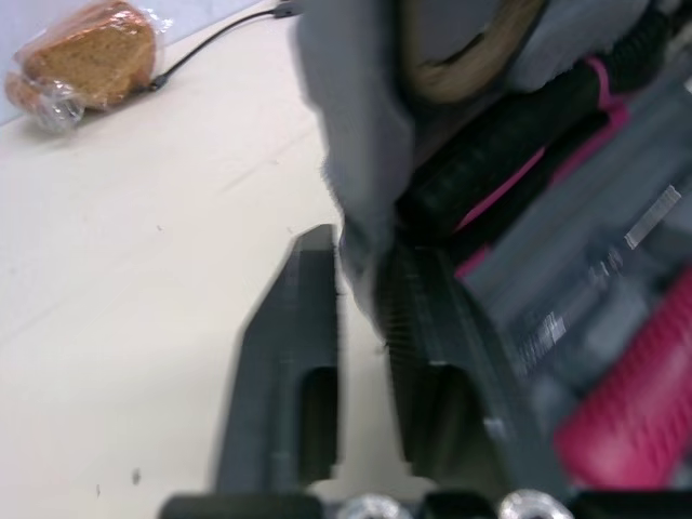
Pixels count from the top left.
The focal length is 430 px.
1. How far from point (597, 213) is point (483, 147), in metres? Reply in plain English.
distance from point (483, 147) to point (597, 213) is roughly 0.095 meters
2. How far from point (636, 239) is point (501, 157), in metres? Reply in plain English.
distance from point (501, 157) to point (636, 239) is roughly 0.098 meters
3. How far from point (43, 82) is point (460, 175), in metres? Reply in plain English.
distance from point (460, 175) to point (43, 82) is roughly 0.451 meters
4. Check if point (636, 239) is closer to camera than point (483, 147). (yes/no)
No
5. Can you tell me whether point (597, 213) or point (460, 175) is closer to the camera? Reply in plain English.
Point (597, 213) and point (460, 175) differ in depth, and the closer of them is point (460, 175).
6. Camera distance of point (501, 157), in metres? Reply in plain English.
The depth at point (501, 157) is 0.078 meters.
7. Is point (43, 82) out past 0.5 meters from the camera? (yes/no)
No
